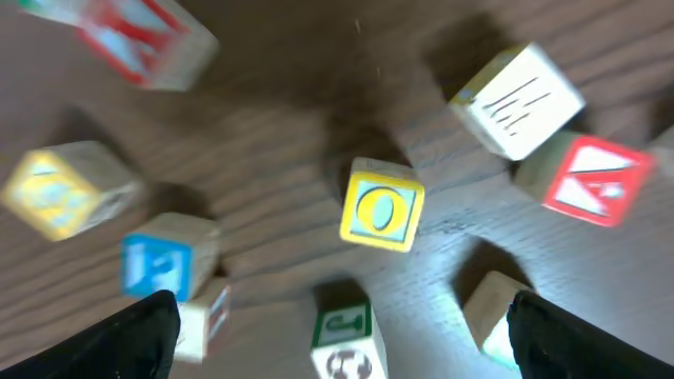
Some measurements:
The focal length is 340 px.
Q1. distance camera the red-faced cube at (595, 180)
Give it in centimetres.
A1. 12.6 centimetres.

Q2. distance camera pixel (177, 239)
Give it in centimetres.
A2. 15.0 centimetres.

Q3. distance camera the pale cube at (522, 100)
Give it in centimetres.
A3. 12.1 centimetres.

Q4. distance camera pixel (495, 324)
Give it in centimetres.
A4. 15.0 centimetres.

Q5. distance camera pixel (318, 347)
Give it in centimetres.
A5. 15.7 centimetres.

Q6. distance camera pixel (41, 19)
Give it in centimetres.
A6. 15.6 centimetres.

